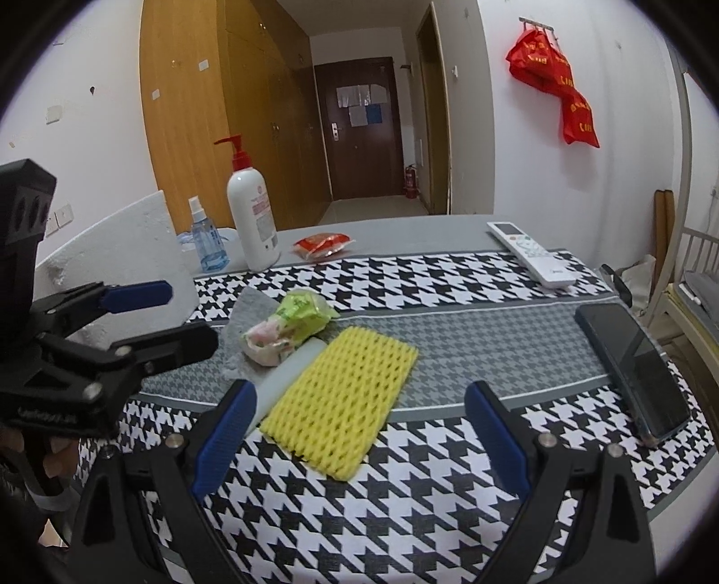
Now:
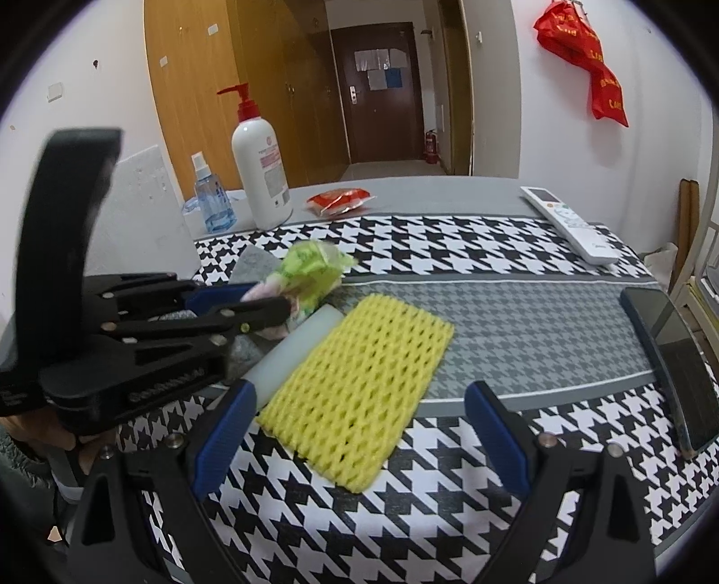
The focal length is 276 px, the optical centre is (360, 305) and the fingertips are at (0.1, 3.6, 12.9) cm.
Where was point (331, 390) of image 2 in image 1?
[319, 402]
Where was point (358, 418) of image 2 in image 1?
[342, 423]
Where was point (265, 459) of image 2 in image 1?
[267, 461]
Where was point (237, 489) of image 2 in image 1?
[244, 487]
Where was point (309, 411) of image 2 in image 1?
[303, 419]
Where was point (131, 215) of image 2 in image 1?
[139, 253]
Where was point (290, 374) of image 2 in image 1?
[285, 391]
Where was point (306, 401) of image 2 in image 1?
[300, 411]
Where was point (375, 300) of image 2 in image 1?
[353, 331]
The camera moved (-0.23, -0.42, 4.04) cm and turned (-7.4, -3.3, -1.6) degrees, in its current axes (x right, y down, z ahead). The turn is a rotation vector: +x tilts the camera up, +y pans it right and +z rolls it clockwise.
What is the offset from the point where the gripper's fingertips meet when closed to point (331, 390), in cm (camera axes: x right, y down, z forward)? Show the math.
Match in image 1: (319, 402)
Lens distortion: too large to triangulate
Depth by eye ≈ 13.9 cm
Right of the camera = (x − centre x) × depth ÷ focal length = (331 − 360) × 13.9 ÷ 276 = -1.5 cm
Down from the camera = (y − centre y) × depth ÷ focal length = (390 − 305) × 13.9 ÷ 276 = 4.3 cm
From the fingertips = (right, down, depth) − fingertips = (-1.5, 4.3, 13.9) − (0.1, 3.6, 12.9) = (-1.6, 0.7, 1.0) cm
Between the fingers? maybe
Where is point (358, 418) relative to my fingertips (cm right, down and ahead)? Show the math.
Match in image 1: (342, 423)
Lens distortion: small
With the camera's turn undone = (342, 423) rotated by (7.4, 3.3, 1.6) degrees = (356, 382)
Parallax in y = 382 − 418 = -36 px
Pixels from centre = 382 − 305 = 77 px
Depth = (focal length × move down − pixels from centre × move ahead) ÷ parallax = (276 × (-0.42) − 77 × 4.04) ÷ (-36) = (-115.92 − 311.08) ÷ (-36) = -427 ÷ (-36) = 11.9 cm
Right of the camera ≈ -0.1 cm
Down from the camera ≈ 5.2 cm
From the fingertips = (right, down, depth) − fingertips = (-0.1, 5.2, 11.9) − (0.1, 3.6, 12.9) = (-0.2, 1.6, -1.0) cm
Between the fingers? maybe
